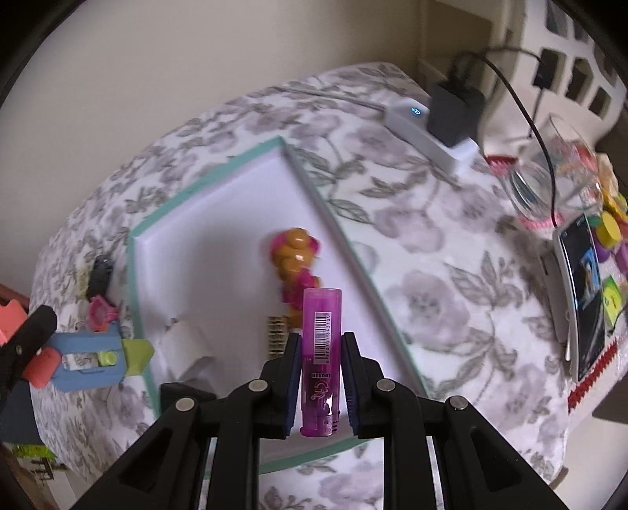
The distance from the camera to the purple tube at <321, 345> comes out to 11.1 centimeters.
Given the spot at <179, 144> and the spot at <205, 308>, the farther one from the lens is the spot at <179, 144>.
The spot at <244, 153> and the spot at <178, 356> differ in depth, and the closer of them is the spot at <178, 356>.
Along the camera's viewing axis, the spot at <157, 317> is 21.9 centimeters out.
